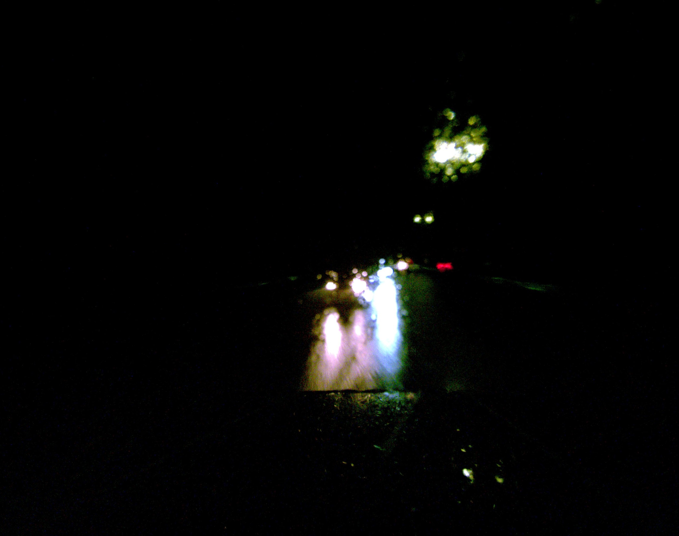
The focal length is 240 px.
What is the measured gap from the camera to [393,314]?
25.4 feet

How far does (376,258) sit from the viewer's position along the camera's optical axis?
65.3 meters

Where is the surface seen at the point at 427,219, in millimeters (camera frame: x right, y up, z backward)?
(17122, 10132, -46975)

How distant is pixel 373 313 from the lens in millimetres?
8070

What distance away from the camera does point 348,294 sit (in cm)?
948

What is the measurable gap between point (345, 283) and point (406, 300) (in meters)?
2.74

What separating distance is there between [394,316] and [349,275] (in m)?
3.12

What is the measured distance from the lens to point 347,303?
9974 millimetres

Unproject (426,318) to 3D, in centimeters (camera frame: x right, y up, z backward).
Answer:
(250, -139, -698)

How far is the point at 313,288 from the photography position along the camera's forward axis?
56.8 ft

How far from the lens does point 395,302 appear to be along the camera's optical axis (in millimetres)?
10158

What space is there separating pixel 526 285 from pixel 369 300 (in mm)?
5772

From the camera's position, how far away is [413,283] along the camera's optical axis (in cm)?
1850

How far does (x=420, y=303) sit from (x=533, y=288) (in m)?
3.66

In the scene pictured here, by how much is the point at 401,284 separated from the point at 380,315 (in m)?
11.4

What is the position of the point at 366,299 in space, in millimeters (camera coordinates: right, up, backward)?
(1092, -1203, -10105)

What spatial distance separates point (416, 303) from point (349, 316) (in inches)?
109

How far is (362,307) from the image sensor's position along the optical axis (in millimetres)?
9348
